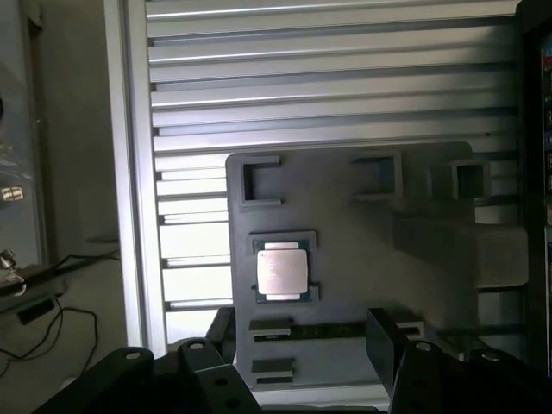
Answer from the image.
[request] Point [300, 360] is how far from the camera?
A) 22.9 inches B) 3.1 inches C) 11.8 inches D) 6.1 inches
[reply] C)
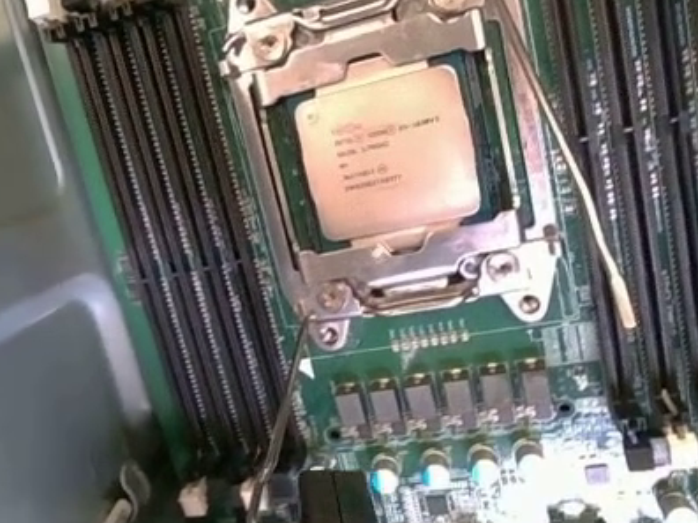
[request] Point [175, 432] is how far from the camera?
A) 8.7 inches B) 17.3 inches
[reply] A)
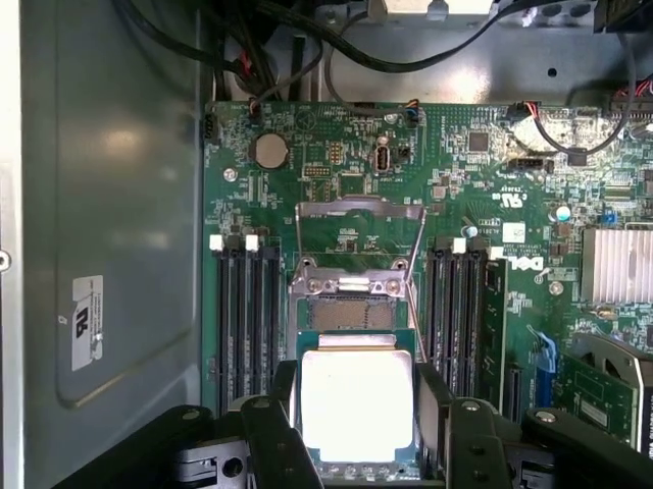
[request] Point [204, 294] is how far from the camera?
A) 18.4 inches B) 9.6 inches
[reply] B)
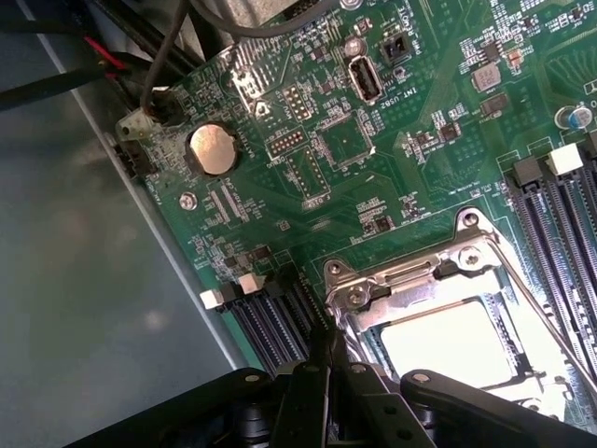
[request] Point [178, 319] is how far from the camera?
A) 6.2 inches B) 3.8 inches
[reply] A)
